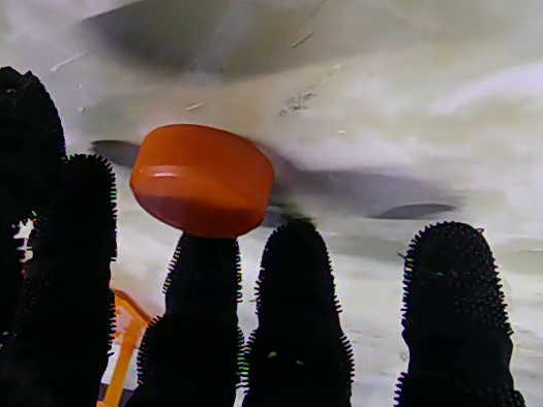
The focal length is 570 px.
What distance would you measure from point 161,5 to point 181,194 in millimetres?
47

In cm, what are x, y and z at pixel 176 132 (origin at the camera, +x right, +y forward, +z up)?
(-2.3, 13.1, 1.7)

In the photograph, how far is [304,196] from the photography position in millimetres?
150

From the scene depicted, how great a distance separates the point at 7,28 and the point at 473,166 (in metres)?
0.101

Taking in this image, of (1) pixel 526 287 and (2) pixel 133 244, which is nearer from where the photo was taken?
(1) pixel 526 287

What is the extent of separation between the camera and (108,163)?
15.5 cm

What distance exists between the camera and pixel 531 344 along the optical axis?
8.14 inches

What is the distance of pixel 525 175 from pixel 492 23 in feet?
0.137

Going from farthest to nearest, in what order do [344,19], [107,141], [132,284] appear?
[132,284]
[107,141]
[344,19]

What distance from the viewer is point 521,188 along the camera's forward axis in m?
0.130

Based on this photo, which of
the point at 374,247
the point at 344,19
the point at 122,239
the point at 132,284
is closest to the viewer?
the point at 344,19

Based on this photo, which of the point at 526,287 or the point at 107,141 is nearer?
the point at 107,141

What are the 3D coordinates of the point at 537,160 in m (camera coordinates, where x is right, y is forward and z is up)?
(0.049, 0.121, 0.008)

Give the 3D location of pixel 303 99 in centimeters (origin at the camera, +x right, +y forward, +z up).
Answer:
(0.6, 11.7, 2.1)

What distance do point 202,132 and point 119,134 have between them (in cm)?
2.5

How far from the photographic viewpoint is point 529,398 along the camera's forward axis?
262 millimetres

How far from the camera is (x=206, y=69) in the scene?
11.3 centimetres

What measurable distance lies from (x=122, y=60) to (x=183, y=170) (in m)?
0.028

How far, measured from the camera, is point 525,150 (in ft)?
0.390

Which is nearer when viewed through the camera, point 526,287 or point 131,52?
point 131,52

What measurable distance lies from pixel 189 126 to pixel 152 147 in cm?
1.0

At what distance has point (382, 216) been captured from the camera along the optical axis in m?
0.151

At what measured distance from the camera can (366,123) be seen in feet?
0.393
